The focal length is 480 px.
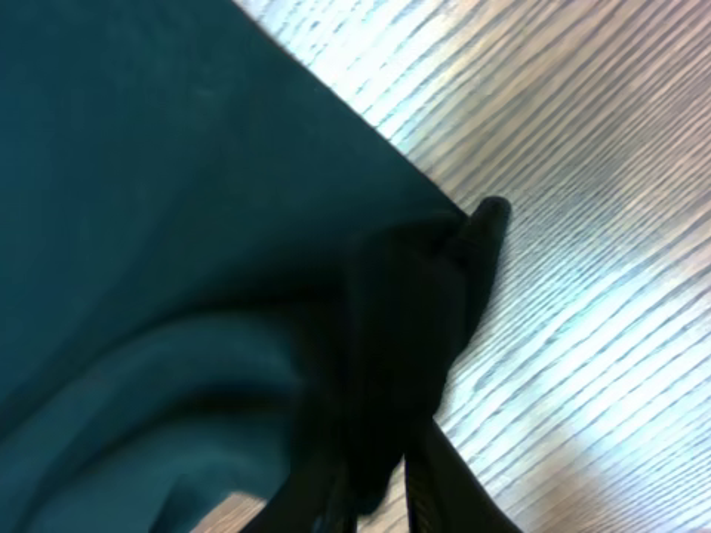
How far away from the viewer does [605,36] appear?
0.19 meters

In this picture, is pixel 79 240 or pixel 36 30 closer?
pixel 36 30

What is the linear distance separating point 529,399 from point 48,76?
0.954ft

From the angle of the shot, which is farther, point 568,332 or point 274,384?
point 274,384

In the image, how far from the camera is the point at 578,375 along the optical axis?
247 mm

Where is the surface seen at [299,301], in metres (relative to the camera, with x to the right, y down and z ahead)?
(-0.029, 0.019, 0.258)

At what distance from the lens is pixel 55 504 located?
0.32 m

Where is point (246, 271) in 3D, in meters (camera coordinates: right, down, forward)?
(-0.057, 0.003, 0.258)

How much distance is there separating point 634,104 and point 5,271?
0.33 m

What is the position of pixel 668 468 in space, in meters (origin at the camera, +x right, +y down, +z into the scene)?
(0.175, 0.113, 0.258)

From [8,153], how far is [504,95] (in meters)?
0.24

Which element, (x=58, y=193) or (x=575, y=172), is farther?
(x=58, y=193)

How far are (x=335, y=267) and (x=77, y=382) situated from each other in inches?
6.78

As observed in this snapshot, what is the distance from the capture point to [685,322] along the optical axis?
0.750ft

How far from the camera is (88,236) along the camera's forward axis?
0.26m

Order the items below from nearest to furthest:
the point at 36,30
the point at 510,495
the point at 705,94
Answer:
the point at 705,94 < the point at 36,30 < the point at 510,495

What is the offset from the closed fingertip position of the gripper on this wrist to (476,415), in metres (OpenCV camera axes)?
(0.063, 0.048, 0.169)

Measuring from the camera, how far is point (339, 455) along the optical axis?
75mm

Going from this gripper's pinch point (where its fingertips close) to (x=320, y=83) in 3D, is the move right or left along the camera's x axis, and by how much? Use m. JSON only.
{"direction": "left", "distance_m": 0.020}

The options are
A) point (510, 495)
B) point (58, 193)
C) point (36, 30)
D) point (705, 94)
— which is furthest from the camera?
point (510, 495)

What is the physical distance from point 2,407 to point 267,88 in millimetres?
255

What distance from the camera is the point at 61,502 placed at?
317mm

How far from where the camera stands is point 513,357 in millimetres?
249

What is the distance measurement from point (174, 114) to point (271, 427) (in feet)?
0.57

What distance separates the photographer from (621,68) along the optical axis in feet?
0.65

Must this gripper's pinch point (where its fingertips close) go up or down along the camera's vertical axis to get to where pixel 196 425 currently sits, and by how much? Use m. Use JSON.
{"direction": "down", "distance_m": 0.058}

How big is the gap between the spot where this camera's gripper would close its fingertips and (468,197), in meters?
0.15
